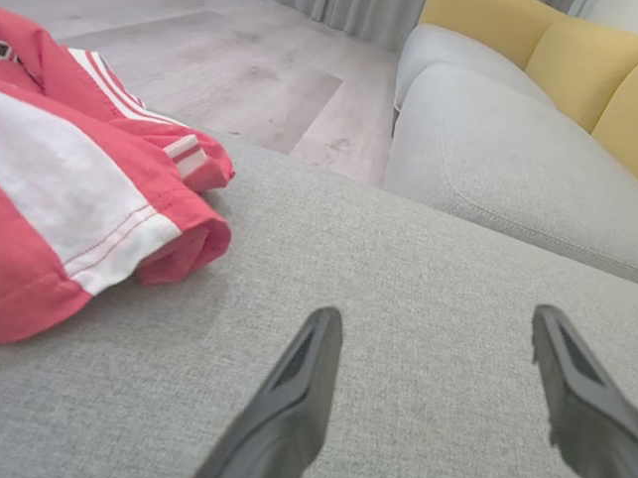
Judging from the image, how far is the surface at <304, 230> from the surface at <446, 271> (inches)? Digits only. 3.9
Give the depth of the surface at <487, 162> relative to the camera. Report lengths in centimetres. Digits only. 69.8
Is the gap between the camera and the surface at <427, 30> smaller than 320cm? yes
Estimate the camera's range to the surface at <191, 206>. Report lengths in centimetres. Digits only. 22.1
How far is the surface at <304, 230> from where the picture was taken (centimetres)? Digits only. 32.1
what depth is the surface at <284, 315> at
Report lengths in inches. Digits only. 9.7
